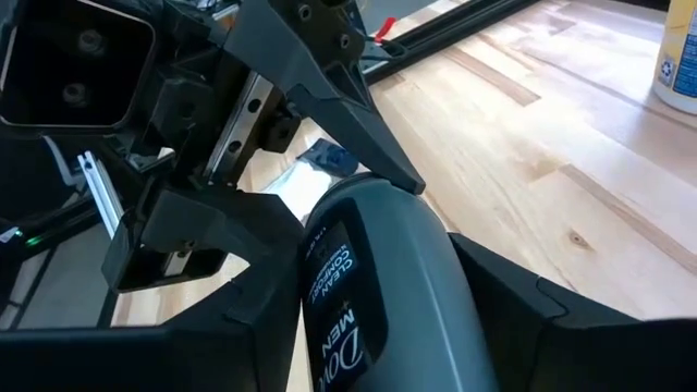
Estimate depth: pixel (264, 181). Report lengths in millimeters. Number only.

472

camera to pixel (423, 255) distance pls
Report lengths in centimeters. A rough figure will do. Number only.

7

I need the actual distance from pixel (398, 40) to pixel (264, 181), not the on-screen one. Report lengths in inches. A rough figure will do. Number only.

12

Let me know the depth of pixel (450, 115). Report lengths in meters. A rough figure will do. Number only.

0.42

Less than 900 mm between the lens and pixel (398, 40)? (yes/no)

Yes

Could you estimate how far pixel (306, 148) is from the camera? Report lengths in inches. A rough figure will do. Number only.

19

